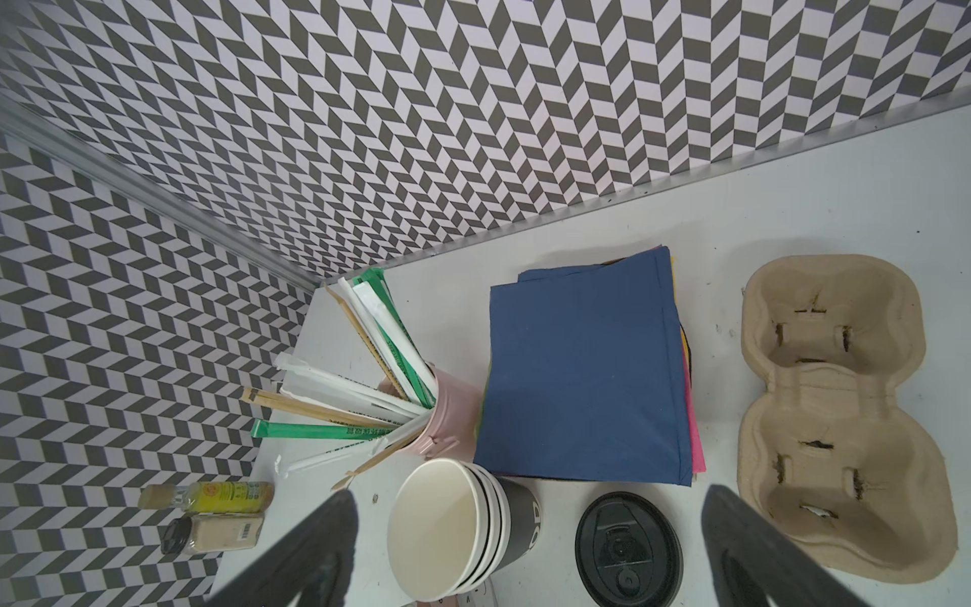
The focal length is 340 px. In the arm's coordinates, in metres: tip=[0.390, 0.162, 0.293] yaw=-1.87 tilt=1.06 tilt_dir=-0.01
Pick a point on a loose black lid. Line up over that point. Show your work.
Loose black lid: at (628, 547)
Going straight down, the gripper lands at: (634, 519)
Offset right in the image ≈ -0.008 m
Offset up in the image ≈ -0.018 m
Image right, in the arm's axes = (cos(yaw), sin(yaw)) = (cos(-1.87), sin(-1.87)) = (-0.295, -0.956)
Image up, in the arm's axes = (-sin(yaw), cos(yaw)) = (0.956, -0.295)
Move = offset right × image right + offset up × image up = -0.008 × (-0.295, -0.956) + (-0.018) × (0.956, -0.295) = (-0.015, 0.013) m
Goal = tip + move = (0.390, 0.162) + (-0.015, 0.013) = (0.375, 0.175) m
Length of the move = √((-0.015)² + 0.013²) = 0.01985 m
Lined up to begin with (within 0.02 m)? 0.01985 < 0.02, so yes
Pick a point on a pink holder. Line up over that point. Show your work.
Pink holder: at (454, 416)
Going straight down, the gripper lands at: (634, 519)
Offset right in the image ≈ -0.160 m
Offset up in the image ≈ 0.087 m
Image right, in the arm's axes = (cos(yaw), sin(yaw)) = (cos(-1.87), sin(-1.87)) = (-0.295, -0.956)
Image up, in the arm's axes = (-sin(yaw), cos(yaw)) = (0.956, -0.295)
Move = offset right × image right + offset up × image up = -0.160 × (-0.295, -0.956) + 0.087 × (0.956, -0.295) = (0.130, 0.127) m
Goal = tip + move = (0.390, 0.162) + (0.130, 0.127) = (0.520, 0.289) m
Length of the move = √(0.130² + 0.127²) = 0.182 m
Lined up to begin with (within 0.02 m)? 0.182 ≥ 0.02, so no
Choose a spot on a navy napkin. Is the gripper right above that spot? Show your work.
Navy napkin: at (583, 378)
Going straight down, the gripper lands at: (634, 519)
Offset right in the image ≈ -0.023 m
Offset up in the image ≈ 0.111 m
Image right, in the arm's axes = (cos(yaw), sin(yaw)) = (cos(-1.87), sin(-1.87)) = (-0.295, -0.956)
Image up, in the arm's axes = (-sin(yaw), cos(yaw)) = (0.956, -0.295)
Move = offset right × image right + offset up × image up = -0.023 × (-0.295, -0.956) + 0.111 × (0.956, -0.295) = (0.113, -0.011) m
Goal = tip + move = (0.390, 0.162) + (0.113, -0.011) = (0.503, 0.151) m
Length of the move = √(0.113² + (-0.011)²) = 0.114 m
Lined up (within 0.02 m)? 0.114 ≥ 0.02, so no
